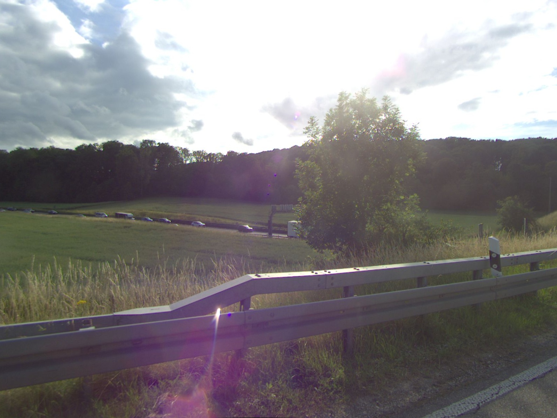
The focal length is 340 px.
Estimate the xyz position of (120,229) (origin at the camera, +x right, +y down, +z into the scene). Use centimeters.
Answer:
(-3125, 385, 6629)

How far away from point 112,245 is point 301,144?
37769 millimetres

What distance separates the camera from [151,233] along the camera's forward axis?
60.3 meters

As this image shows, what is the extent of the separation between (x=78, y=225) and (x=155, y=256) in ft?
160

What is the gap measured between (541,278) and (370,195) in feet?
26.1

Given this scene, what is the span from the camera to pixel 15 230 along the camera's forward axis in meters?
60.0

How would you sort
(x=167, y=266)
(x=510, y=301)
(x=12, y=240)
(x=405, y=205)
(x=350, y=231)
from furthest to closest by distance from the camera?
(x=12, y=240) > (x=167, y=266) > (x=405, y=205) > (x=350, y=231) > (x=510, y=301)

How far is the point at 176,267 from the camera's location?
2865 cm

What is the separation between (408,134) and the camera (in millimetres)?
12612

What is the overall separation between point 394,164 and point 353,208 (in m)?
2.13

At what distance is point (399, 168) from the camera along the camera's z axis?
43.9ft

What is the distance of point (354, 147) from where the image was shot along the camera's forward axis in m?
12.8

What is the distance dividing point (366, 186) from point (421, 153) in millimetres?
2453

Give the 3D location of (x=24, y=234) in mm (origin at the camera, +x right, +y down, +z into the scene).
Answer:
(-40538, 3980, 52486)

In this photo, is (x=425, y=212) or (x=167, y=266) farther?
(x=167, y=266)

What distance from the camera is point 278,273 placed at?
1099 inches

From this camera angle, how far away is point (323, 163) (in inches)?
553

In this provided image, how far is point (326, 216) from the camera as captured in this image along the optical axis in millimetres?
13317

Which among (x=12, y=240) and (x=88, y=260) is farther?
(x=12, y=240)

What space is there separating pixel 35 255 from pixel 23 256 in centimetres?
95

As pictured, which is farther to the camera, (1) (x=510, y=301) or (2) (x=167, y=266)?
(2) (x=167, y=266)

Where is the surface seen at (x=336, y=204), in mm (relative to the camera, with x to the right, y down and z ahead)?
(2360, -184, 14098)

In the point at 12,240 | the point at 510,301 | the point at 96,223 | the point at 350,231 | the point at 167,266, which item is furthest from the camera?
the point at 96,223
